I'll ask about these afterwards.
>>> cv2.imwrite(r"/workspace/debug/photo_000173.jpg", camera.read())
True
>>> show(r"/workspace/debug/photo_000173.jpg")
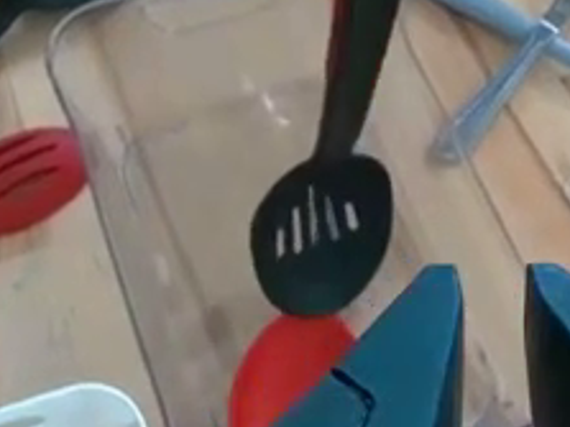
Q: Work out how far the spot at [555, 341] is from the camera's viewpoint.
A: About 3.5 inches
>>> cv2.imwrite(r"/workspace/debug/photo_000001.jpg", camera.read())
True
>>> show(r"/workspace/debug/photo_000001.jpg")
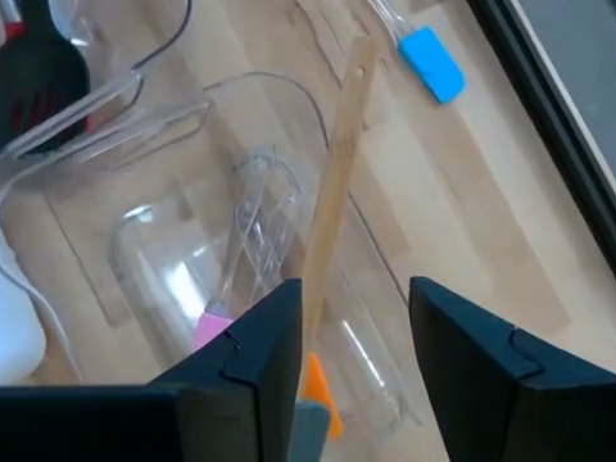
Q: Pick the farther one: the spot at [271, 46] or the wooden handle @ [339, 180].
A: The spot at [271, 46]
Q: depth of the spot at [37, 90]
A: About 10.6 inches
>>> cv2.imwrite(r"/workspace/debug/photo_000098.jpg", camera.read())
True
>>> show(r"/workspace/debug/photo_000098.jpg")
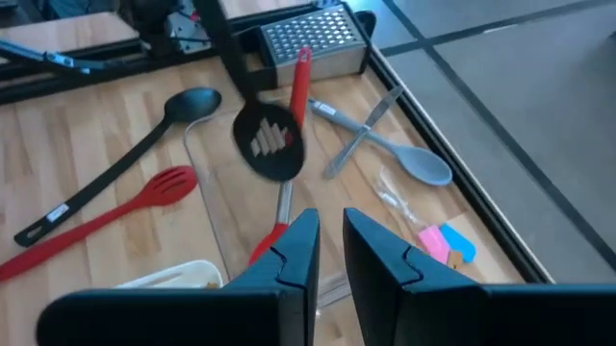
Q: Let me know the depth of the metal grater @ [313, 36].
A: About 21.8 inches
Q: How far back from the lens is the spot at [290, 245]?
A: About 3.0 inches
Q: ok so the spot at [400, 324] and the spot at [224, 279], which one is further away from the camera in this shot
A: The spot at [224, 279]
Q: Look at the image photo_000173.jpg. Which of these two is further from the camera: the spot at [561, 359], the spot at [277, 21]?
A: The spot at [277, 21]
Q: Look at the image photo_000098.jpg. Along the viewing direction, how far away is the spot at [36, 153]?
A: About 18.3 inches
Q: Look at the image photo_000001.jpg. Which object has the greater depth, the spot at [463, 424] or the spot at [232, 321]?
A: The spot at [232, 321]
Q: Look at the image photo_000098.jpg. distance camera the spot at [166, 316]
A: About 1.4 inches
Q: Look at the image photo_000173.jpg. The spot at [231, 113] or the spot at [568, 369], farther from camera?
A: The spot at [231, 113]
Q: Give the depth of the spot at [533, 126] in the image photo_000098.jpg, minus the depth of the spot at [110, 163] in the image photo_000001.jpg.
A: 56.8 inches
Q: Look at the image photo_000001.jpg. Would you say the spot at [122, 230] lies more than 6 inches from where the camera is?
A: Yes
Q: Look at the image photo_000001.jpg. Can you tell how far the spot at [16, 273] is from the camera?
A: About 11.2 inches
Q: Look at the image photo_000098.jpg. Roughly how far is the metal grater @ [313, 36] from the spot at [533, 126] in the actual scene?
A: About 68.5 inches
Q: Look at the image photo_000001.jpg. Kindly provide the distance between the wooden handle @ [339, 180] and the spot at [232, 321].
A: About 5.4 inches
